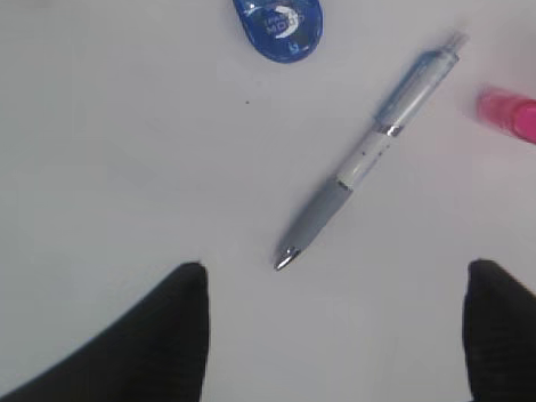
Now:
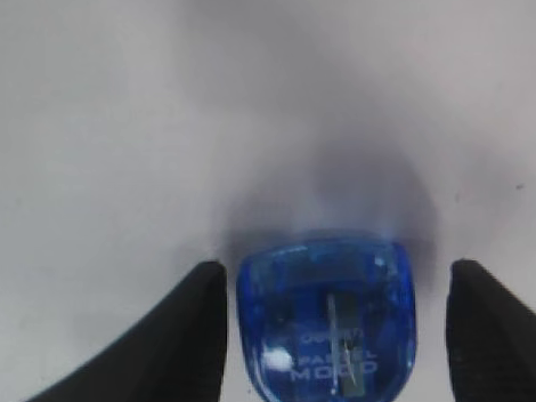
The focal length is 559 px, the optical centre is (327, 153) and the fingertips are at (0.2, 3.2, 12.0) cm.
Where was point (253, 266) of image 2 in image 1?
out of view
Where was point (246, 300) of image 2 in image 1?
[239, 6]
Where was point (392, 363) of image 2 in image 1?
[311, 18]
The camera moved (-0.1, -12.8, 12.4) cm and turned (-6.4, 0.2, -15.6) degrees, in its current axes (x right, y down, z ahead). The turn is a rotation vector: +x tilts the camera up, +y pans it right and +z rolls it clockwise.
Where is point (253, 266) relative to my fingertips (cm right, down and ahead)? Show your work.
Match in image 1: out of view, so can't triangulate
Depth ≈ 11.3 cm
Right of the camera = (x - centre x) * depth / focal length = (253 - 327) * 11.3 / 559 = -1.5 cm
Down from the camera = (y - centre y) * depth / focal length = (266 - 153) * 11.3 / 559 = 2.3 cm
From the fingertips = (right, down, depth) - fingertips = (-1.5, 2.3, 11.3) - (0.2, 3.2, 12.0) = (-1.7, -0.9, -0.7) cm
Would the fingertips close on that exact spot? maybe
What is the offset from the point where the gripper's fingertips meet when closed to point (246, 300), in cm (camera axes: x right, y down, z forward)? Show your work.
Match in image 1: (239, 6)
Lens distortion: small
Without the rotation = (239, 6) rotated by (6.4, -0.2, 15.6) degrees = (287, -82)
Disparity in y = -82 - 300 = -382 px
Pixels from centre = -82 - 153 = -235 px
Depth = (focal length * move down - pixels from centre * move ahead) / disparity = (559 * (-12.8) - (-235) * 12.4) / (-382) = (-7155.2 - (-2914)) / (-382) = -4241.2 / (-382) = 11.1 cm
Right of the camera = (x - centre x) * depth / focal length = (246 - 327) * 11.1 / 559 = -1.6 cm
Down from the camera = (y - centre y) * depth / focal length = (300 - 153) * 11.1 / 559 = 2.9 cm
From the fingertips = (right, down, depth) - fingertips = (-1.6, 2.9, 11.1) - (0.2, 3.2, 12.0) = (-1.8, -0.3, -0.9) cm
Would the fingertips close on that exact spot? yes
